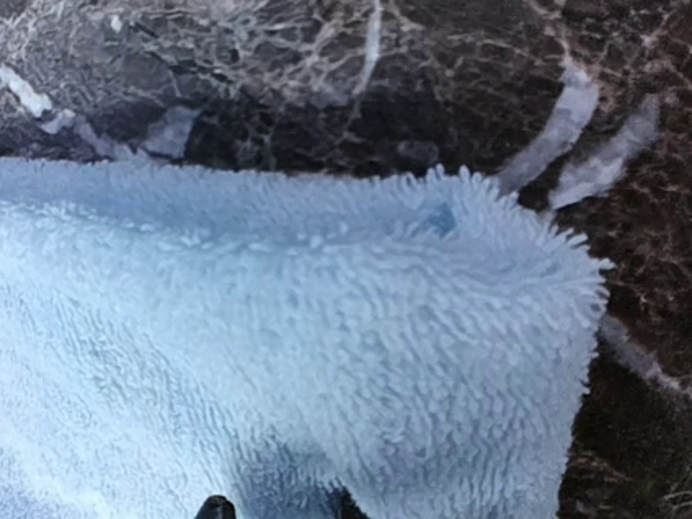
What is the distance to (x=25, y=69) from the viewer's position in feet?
0.338

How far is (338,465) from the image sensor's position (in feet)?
0.276

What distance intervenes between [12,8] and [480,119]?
0.338 feet

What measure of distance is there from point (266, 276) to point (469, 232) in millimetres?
29

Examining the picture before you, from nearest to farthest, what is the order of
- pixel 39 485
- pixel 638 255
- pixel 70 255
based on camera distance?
pixel 638 255
pixel 70 255
pixel 39 485

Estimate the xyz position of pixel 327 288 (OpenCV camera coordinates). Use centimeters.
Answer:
(-0.3, 0.4, 7.6)

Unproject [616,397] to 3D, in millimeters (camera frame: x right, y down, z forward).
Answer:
(40, 20, 75)

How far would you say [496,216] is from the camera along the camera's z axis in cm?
7.3

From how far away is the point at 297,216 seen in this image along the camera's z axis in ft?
0.264

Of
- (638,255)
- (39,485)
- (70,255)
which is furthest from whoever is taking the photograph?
(39,485)

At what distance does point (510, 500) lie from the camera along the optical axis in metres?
0.076

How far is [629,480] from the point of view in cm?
7.7

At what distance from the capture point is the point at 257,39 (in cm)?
8.1

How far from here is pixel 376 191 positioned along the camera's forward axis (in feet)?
0.259

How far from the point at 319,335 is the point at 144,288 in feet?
0.104

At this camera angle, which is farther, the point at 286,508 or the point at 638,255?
the point at 286,508

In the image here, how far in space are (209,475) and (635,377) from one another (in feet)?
0.248

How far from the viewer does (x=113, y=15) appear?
9.0 cm

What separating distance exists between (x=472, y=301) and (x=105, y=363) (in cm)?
7.1

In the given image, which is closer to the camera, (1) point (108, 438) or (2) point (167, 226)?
(2) point (167, 226)

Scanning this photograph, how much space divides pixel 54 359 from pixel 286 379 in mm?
57

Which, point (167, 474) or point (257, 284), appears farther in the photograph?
point (167, 474)

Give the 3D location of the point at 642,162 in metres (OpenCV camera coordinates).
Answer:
(0.038, -0.012, 0.065)
